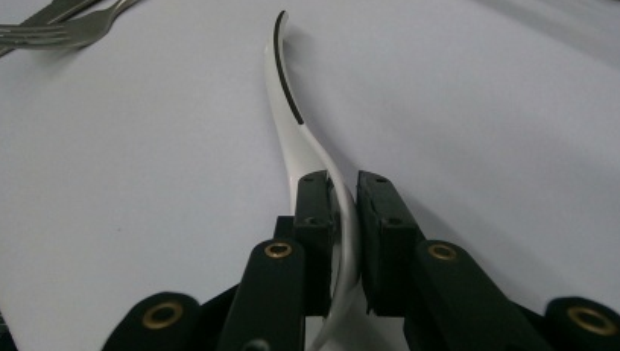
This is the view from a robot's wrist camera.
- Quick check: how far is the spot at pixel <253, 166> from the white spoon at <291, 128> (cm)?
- Roughly 2.4 centimeters.
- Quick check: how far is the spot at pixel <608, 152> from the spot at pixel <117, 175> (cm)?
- Roughly 18.2 centimeters.
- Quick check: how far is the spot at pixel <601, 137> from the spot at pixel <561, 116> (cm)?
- Roughly 1.3 centimeters.
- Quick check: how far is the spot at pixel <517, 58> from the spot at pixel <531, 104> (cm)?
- Roughly 2.1 centimeters.
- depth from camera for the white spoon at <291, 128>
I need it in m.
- Roughly 0.116 meters.
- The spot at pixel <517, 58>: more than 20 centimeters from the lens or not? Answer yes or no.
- No.
